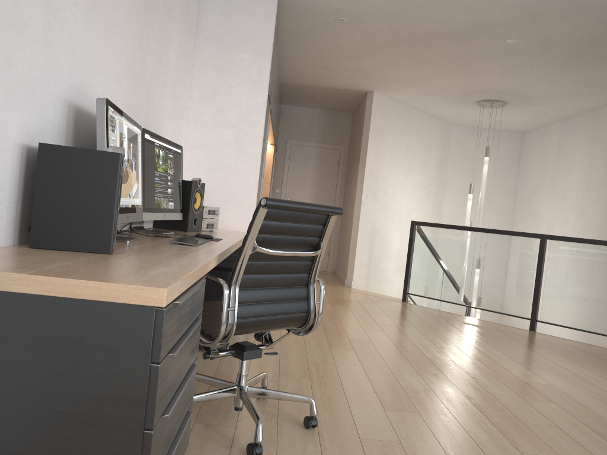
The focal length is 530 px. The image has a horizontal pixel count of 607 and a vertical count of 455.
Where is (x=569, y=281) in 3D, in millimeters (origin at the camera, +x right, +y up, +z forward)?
(2635, -530, 5198)

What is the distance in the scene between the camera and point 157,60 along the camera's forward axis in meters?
3.10

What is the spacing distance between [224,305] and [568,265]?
437 cm

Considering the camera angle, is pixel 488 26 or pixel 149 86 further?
pixel 488 26

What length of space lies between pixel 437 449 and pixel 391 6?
135 inches

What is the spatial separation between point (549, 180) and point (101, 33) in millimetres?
7188

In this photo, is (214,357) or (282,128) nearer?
(214,357)

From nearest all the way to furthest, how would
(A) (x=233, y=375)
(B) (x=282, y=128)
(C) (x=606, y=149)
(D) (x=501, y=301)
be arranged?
1. (A) (x=233, y=375)
2. (D) (x=501, y=301)
3. (C) (x=606, y=149)
4. (B) (x=282, y=128)

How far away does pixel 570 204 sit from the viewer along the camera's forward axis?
7.15 meters

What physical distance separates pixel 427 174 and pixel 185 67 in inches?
211

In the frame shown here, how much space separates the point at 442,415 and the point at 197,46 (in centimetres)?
317

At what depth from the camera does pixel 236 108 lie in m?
4.14

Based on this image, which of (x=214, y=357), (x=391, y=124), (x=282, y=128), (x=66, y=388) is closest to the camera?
(x=66, y=388)

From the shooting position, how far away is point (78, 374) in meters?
1.16

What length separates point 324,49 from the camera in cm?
558

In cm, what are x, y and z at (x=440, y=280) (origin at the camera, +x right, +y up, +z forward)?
(160, -62, 614)

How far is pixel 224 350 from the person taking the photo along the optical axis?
2.24 meters

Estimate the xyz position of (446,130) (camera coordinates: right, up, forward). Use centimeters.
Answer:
(236, 160, 869)

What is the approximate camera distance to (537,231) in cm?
800

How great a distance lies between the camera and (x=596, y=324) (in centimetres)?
502

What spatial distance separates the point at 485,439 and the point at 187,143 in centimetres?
294

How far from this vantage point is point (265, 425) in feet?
7.61
